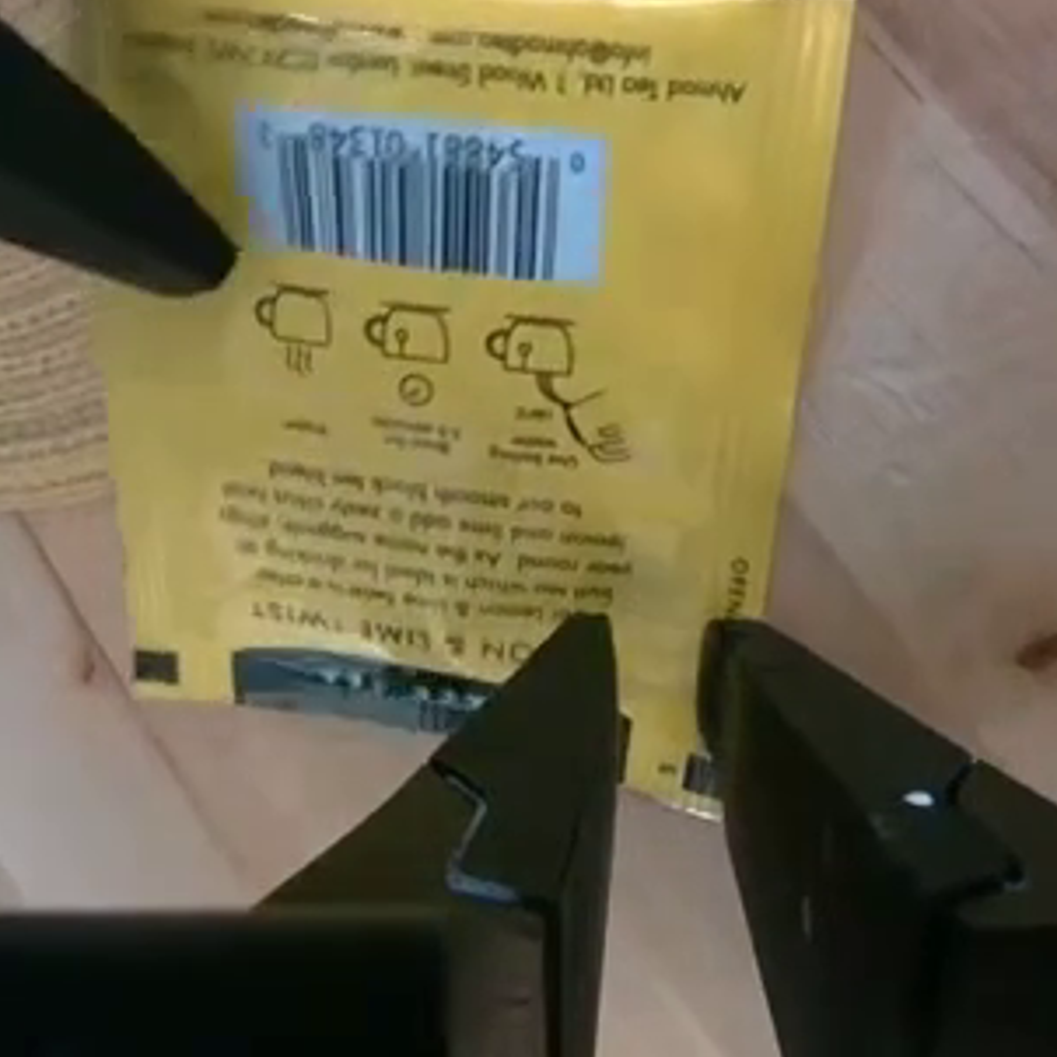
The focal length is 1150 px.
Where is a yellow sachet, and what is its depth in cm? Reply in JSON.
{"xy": [449, 425], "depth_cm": 10.1}
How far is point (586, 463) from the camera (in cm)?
9.9
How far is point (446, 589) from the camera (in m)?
0.11
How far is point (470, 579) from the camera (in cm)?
10.5
